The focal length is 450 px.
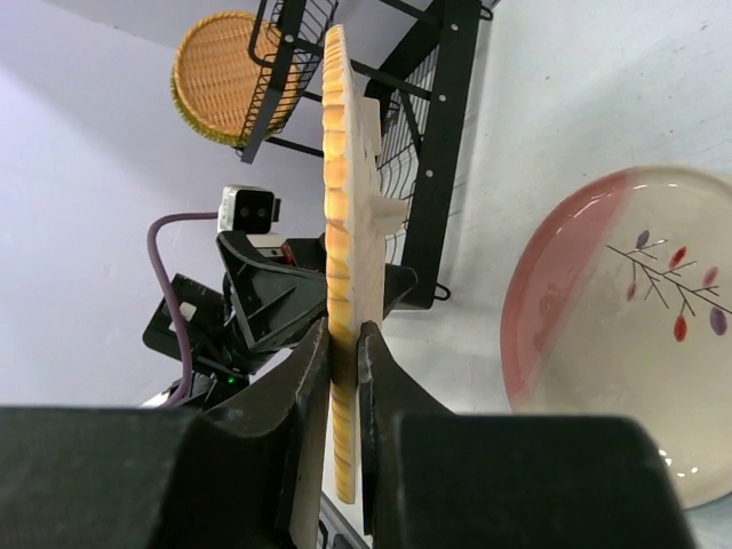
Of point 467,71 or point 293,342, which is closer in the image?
point 293,342

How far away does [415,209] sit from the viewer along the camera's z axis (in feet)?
1.64

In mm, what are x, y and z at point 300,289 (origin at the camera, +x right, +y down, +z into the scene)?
(-47, 6, 316)

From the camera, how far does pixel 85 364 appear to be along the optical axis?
29.80 inches

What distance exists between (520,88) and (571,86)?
8.3 cm

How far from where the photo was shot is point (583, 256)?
320 millimetres

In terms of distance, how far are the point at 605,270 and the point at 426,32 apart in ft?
1.59

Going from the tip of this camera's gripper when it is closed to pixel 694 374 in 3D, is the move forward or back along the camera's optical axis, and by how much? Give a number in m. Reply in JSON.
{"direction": "forward", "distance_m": 0.085}

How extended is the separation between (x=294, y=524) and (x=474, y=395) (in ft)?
1.28

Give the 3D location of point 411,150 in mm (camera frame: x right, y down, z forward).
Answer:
(67, -195, 668)

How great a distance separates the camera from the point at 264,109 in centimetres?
51.2

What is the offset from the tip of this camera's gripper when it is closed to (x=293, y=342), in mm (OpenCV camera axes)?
(-50, 31, 195)

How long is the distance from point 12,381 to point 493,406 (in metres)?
0.76

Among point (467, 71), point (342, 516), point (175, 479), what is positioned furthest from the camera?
point (342, 516)

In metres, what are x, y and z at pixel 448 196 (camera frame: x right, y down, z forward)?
(0.096, -0.098, 0.519)

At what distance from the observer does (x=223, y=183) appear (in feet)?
2.81

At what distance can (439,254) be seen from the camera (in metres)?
0.51

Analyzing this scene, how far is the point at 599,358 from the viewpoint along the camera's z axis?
292 millimetres

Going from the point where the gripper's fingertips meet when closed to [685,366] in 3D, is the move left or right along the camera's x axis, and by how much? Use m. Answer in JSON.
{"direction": "right", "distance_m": 0.179}

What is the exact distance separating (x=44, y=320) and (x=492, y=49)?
0.80m

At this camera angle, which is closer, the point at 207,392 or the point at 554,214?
the point at 554,214

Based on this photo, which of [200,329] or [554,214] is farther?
[200,329]

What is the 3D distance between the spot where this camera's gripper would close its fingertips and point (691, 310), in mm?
206

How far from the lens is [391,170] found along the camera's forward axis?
719 millimetres

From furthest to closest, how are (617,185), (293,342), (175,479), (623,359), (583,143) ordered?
(583,143) > (293,342) > (617,185) > (623,359) > (175,479)

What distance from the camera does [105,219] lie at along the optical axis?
0.78 m

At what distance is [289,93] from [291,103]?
0.01 meters
